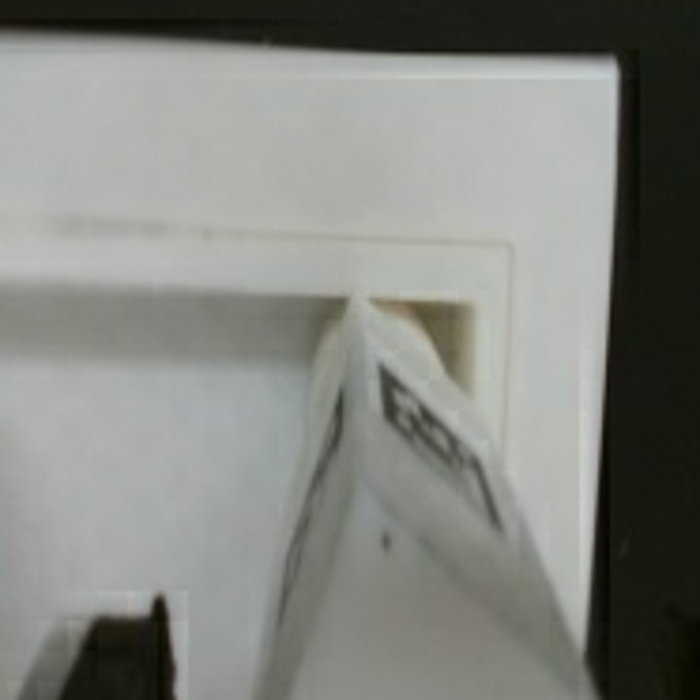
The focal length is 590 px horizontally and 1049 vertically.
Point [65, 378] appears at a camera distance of 0.149 metres.
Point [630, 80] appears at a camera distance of 0.143 metres.
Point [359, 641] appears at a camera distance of 0.060 metres.
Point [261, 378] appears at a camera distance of 0.148 metres.
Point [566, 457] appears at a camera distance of 0.124 metres.
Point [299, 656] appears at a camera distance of 0.061 metres.
